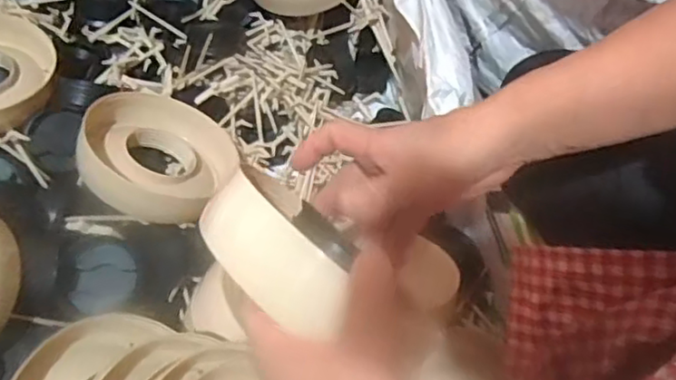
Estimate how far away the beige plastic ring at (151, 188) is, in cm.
65.4
